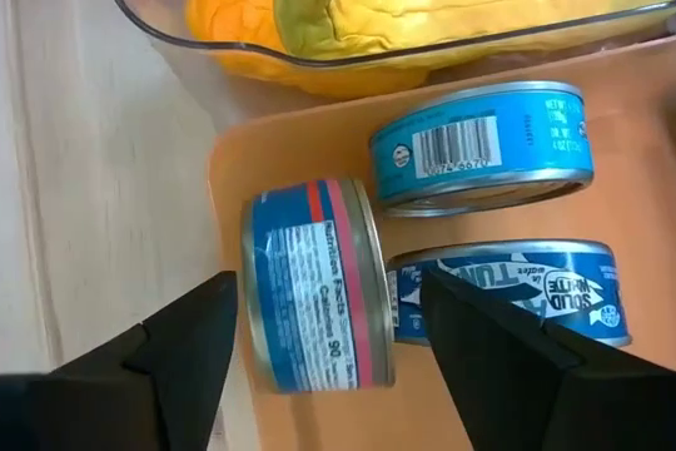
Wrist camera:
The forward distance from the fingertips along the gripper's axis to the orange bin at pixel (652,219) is 10.8 cm.
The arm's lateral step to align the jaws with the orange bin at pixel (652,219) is 17.9 cm to the right.
